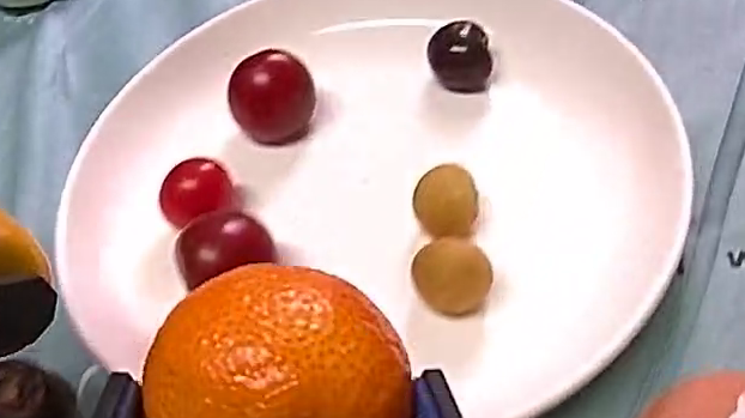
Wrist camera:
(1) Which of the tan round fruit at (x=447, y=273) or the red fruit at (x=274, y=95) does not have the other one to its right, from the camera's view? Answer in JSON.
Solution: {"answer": "the tan round fruit"}
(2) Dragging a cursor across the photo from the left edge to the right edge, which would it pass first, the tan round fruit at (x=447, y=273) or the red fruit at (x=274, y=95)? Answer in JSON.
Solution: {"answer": "the red fruit"}
